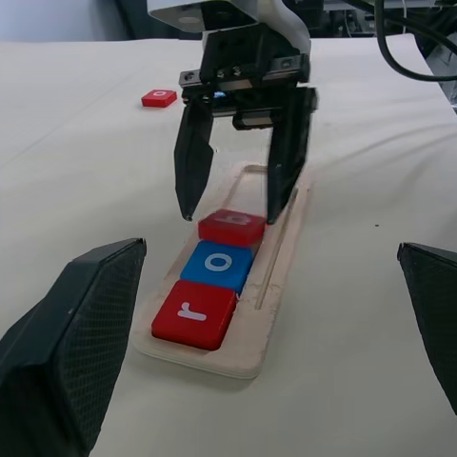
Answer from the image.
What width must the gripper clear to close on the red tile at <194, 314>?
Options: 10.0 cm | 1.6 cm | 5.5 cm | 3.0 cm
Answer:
3.0 cm
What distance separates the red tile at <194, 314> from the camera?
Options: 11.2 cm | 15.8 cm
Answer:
15.8 cm
